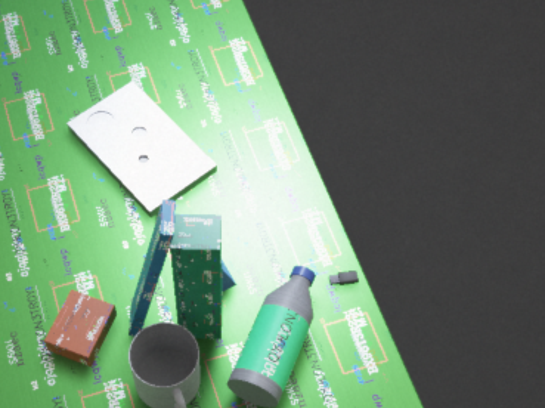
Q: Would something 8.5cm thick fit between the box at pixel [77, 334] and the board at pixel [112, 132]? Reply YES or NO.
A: YES
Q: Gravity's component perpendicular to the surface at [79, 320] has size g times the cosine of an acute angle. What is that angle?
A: 0 degrees
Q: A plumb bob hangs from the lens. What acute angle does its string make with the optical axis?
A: 32 degrees
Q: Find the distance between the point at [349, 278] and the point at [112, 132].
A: 38.0cm
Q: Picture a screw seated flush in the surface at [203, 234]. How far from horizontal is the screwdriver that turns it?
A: 90 degrees
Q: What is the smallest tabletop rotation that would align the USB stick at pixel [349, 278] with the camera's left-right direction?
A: 10 degrees
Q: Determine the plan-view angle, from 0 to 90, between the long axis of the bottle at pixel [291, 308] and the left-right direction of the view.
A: 69 degrees
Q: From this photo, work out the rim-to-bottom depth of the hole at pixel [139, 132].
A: 0.7cm
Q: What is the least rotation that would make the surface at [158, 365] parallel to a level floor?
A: 0 degrees
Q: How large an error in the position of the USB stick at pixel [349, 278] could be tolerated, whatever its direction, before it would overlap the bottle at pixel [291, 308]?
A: 2.9cm
